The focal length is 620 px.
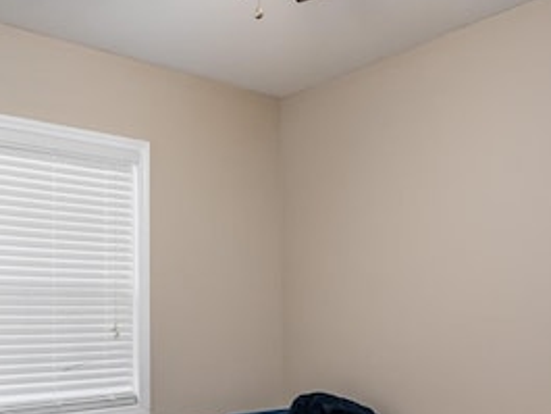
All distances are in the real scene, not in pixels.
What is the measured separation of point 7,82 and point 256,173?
166 centimetres

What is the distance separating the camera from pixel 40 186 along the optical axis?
123 inches

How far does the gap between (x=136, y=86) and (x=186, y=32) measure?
49 cm

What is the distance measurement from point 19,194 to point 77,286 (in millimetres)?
558

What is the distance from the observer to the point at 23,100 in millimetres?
3111

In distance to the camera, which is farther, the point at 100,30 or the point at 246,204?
the point at 246,204

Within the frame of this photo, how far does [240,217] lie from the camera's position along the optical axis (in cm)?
400

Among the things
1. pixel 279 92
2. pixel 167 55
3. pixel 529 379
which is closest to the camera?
pixel 529 379

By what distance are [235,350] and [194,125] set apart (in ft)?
4.62

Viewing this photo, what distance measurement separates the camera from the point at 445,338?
3247 millimetres

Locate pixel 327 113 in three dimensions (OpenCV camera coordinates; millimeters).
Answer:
(303, -556, 4026)

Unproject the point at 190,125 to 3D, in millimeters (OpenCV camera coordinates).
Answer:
(-526, -471, 3812)

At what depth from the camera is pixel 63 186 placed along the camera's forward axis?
3.22m

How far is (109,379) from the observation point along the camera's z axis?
10.7 ft

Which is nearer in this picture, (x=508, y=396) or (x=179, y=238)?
(x=508, y=396)

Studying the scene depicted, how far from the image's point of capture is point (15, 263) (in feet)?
9.81

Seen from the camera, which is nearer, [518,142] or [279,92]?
[518,142]

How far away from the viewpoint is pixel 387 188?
364cm

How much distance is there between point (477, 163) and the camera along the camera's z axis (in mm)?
3252

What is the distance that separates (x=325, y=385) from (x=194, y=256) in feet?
3.76

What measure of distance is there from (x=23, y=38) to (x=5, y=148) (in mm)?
564

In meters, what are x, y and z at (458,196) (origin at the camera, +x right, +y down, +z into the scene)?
(0.91, -0.03, 3.30)

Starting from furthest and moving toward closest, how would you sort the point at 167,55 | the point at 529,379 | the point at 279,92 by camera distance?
1. the point at 279,92
2. the point at 167,55
3. the point at 529,379
